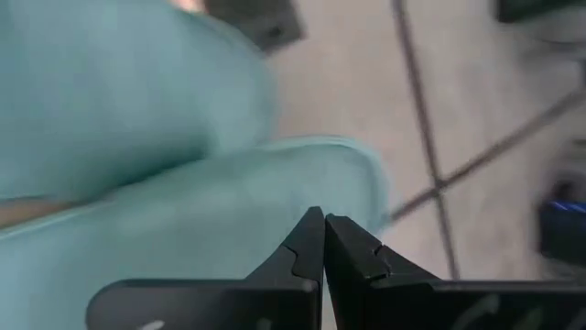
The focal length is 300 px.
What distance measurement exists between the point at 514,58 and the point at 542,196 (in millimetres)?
1268

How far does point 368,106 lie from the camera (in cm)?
155.4

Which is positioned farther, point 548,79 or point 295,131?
point 548,79

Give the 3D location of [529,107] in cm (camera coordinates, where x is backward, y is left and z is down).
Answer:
(-235.3, -188.0, -46.8)

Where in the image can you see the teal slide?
(183, 221)

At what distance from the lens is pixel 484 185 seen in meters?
2.155

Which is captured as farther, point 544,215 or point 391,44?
point 544,215

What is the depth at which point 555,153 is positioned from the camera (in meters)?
2.634

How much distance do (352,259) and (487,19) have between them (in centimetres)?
252.2

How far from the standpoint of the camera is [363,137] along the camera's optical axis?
1553mm

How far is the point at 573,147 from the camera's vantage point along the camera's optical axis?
2790 mm

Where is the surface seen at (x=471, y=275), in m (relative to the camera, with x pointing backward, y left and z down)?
(-2.172, -1.301, 0.803)

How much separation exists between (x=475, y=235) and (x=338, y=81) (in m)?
1.602

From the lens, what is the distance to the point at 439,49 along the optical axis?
5.850ft

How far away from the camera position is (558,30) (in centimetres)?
234.5

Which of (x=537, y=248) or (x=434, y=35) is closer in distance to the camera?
(x=434, y=35)

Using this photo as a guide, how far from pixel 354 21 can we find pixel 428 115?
728 millimetres

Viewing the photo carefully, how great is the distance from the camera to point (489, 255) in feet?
7.435
